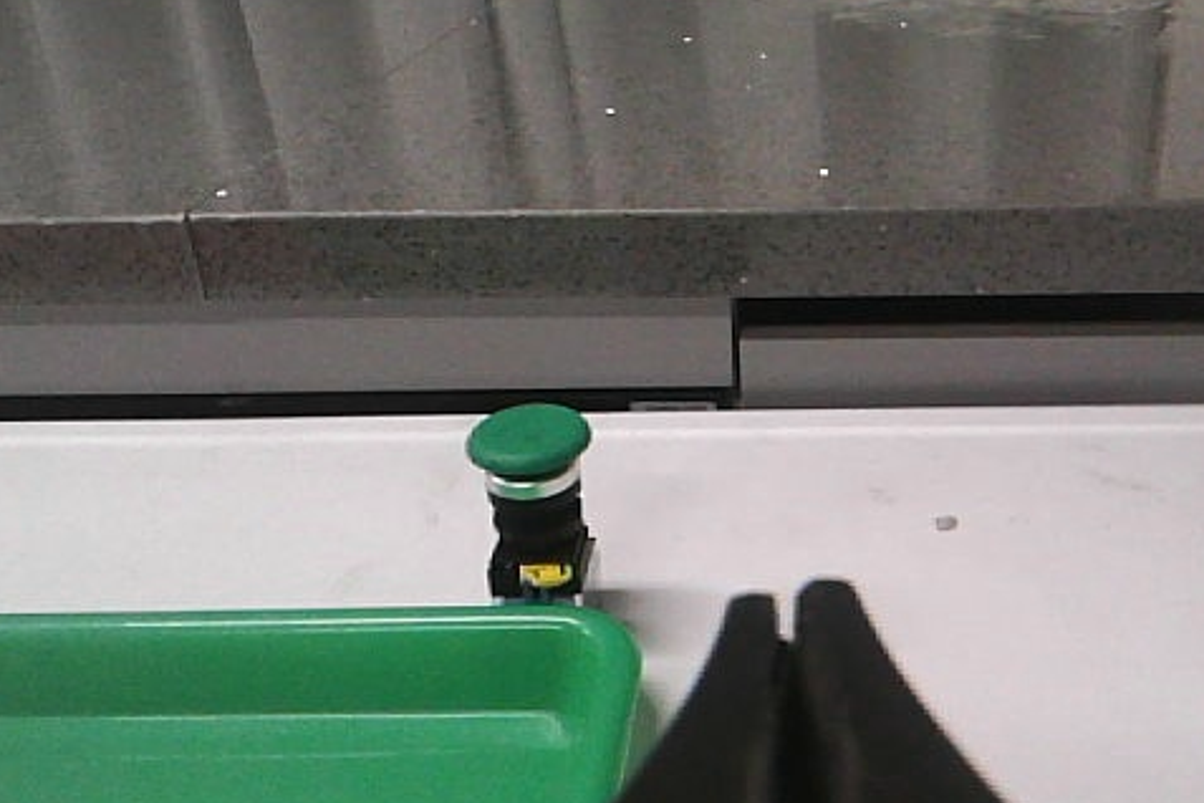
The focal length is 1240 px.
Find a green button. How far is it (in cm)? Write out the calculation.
Pixel: (526, 440)
Endpoints: (468, 441), (586, 441)
Size in the image = 586 - 468 = 118 px
Real size ≈ 3.7 cm
Depth = focal length × real size / size in the image = 1240 × 3.7 / 118 = 38.9 cm
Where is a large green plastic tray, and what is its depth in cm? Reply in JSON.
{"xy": [324, 794], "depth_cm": 36.0}
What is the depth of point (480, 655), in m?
0.39
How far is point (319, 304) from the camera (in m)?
0.55
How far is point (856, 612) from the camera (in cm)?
10.5
